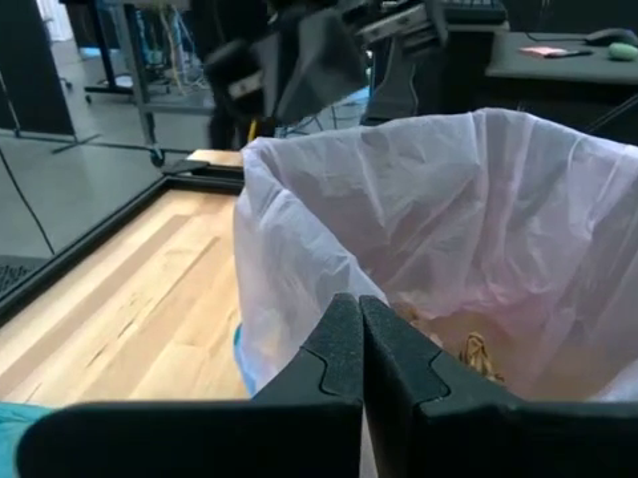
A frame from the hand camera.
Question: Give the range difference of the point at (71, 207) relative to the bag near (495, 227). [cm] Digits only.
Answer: 209.4

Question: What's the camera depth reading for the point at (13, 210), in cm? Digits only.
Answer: 237.4

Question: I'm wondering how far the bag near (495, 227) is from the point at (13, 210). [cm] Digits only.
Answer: 276.9

